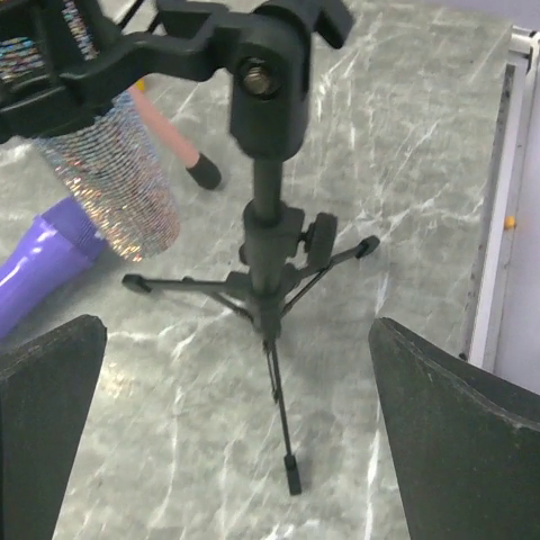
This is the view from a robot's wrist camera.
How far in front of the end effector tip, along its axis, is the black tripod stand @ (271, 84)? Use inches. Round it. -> approximately 1 inch
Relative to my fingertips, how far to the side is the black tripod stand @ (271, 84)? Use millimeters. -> right: 10 millimeters
